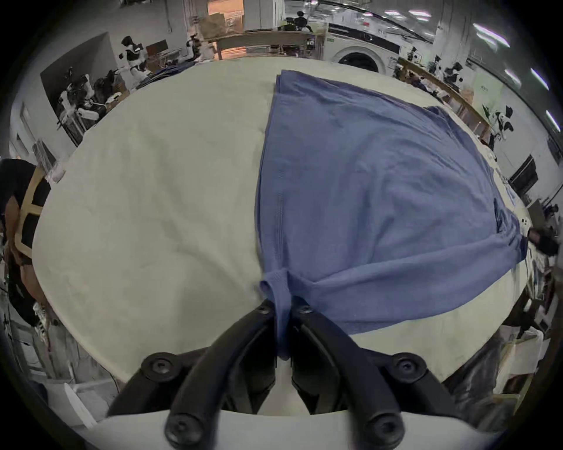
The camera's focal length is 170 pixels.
What is the distance between the spot at pixel (406, 224) and the spot at pixel (316, 148), measured point to point?
A: 161 millimetres B: 347 millimetres C: 236 millimetres
Answer: A
In this photo, does the spot at pixel (356, 290) lie less than 70 millimetres from the point the shot was taken from?
A: Yes B: No
Answer: B
Along the viewing direction, how far away is the spot at pixel (316, 148)?
A: 547 millimetres B: 202 millimetres C: 332 millimetres
Answer: B
Under 300 millimetres from the camera, the spot at pixel (152, 140)?
A: No B: Yes
Answer: B
which of the spot at pixel (289, 78) and the spot at pixel (286, 131) does the camera see from farther away
A: the spot at pixel (289, 78) B: the spot at pixel (286, 131)
Answer: A
Which of these is closer to the viewer: the spot at pixel (138, 175) or the spot at pixel (406, 224)?
A: the spot at pixel (138, 175) B: the spot at pixel (406, 224)
Answer: A
